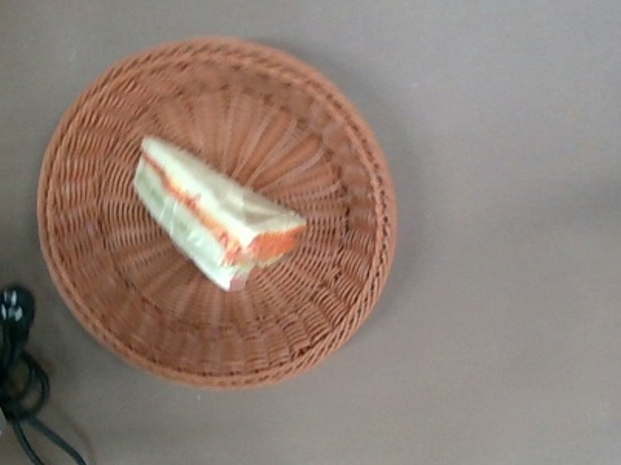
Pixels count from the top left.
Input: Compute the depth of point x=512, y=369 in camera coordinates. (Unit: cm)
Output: It's roughly 57.8 cm from the lens.
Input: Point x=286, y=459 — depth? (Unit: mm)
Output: That's 597 mm.
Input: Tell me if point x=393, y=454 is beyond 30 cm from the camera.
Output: yes
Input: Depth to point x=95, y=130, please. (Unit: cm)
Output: Maybe 47.9 cm.
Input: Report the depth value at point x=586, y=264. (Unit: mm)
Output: 553 mm.
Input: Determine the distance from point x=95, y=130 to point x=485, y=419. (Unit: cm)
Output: ~45.2 cm
